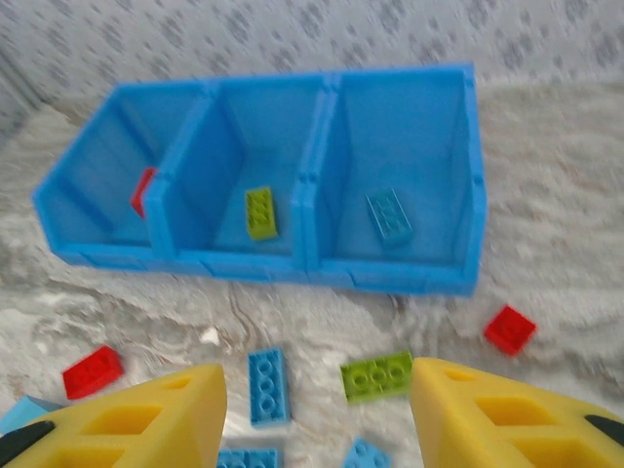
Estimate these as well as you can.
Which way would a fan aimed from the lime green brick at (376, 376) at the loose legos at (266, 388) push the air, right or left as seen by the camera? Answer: left
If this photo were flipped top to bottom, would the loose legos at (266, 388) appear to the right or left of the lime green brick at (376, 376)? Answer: left
